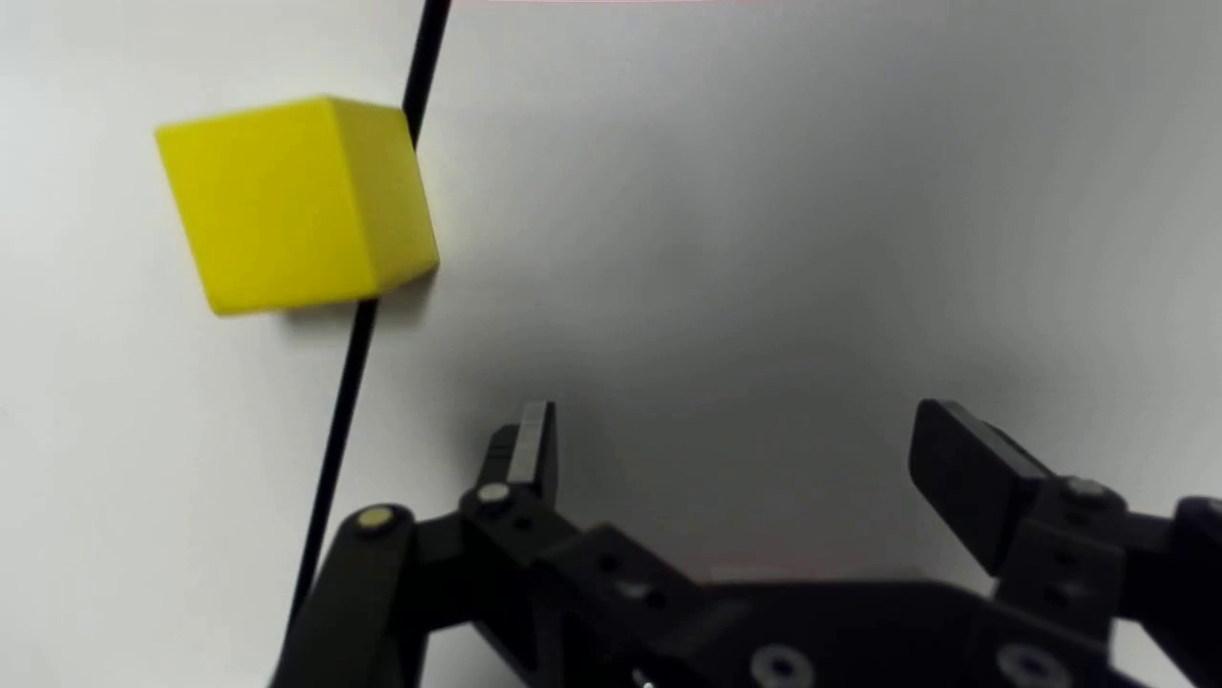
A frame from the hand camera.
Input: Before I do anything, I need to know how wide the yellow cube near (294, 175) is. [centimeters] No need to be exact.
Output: I'd estimate 7 cm.
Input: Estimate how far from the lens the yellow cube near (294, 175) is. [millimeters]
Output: 164 mm, roughly.
